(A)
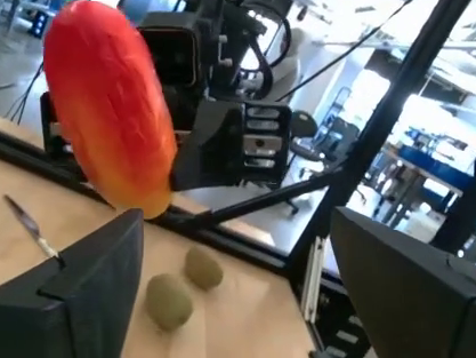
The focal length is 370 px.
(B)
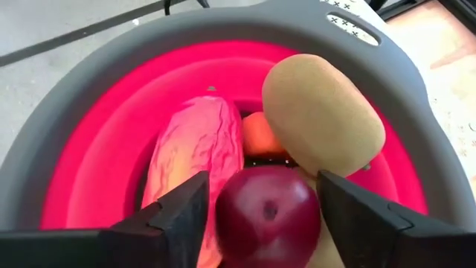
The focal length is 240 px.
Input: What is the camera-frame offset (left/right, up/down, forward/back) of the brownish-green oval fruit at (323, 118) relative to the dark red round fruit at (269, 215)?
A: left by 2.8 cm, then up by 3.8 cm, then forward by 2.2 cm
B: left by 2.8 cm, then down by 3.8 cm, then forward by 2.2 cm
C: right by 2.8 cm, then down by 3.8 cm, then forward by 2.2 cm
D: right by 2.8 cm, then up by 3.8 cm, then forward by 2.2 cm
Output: D
